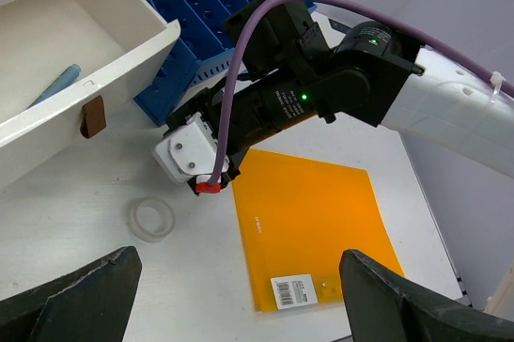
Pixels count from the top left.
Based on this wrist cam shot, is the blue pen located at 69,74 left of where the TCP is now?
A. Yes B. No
A. Yes
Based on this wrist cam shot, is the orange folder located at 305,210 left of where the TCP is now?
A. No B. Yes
A. No
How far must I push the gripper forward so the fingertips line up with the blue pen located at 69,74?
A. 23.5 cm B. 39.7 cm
A. 23.5 cm
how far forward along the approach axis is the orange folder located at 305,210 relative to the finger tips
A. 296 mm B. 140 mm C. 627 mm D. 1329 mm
A. 296 mm
